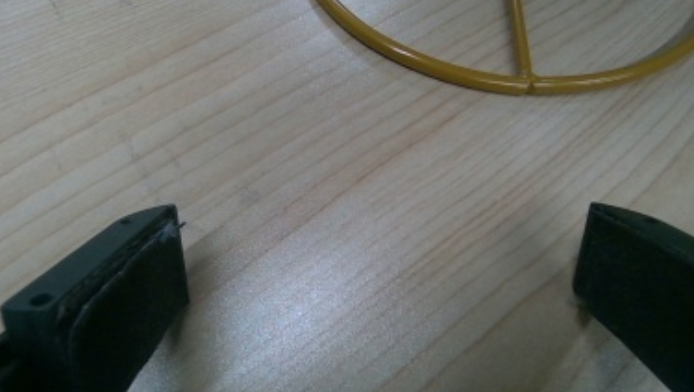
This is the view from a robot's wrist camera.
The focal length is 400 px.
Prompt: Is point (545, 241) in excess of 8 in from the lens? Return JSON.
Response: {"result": false}

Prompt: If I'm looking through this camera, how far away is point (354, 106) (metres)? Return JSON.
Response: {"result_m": 0.131}

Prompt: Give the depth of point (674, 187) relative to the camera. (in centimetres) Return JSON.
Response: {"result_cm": 12.0}

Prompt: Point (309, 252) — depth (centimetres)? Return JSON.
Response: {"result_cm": 10.9}

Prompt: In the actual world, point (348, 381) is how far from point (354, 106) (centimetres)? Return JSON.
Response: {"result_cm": 8.1}

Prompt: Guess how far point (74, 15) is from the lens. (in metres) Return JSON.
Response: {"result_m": 0.148}

